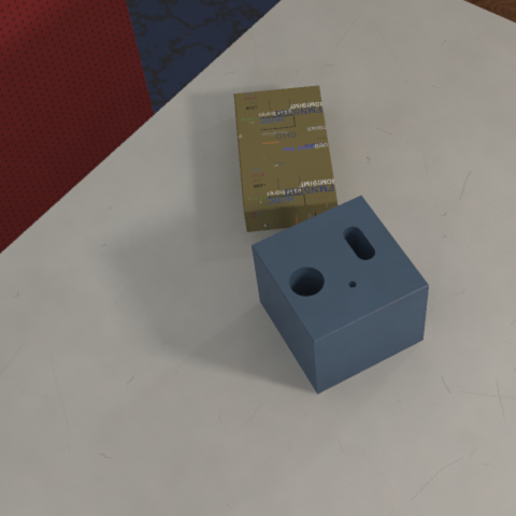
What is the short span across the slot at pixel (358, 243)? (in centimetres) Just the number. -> 1.1
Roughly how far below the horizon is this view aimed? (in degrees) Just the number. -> 54
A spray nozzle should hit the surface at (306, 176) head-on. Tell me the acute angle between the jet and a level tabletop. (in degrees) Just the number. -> 90
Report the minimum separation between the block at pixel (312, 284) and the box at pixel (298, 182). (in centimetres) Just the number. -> 2.9
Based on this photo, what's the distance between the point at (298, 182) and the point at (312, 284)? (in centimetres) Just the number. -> 9.5
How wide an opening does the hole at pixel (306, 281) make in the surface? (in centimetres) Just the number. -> 2.0
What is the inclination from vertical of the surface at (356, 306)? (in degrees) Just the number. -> 90
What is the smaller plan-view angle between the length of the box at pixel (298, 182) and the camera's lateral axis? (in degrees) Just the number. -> 86
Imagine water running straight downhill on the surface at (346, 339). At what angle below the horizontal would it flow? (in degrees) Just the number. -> 90
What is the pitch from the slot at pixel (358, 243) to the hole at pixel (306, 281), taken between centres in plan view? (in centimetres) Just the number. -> 3.9
